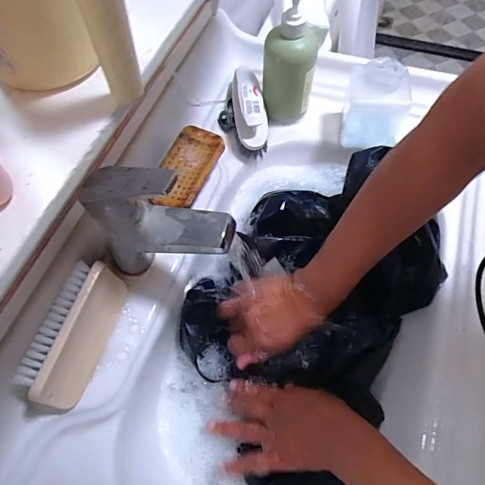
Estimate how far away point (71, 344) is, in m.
0.386
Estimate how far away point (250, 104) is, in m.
0.555
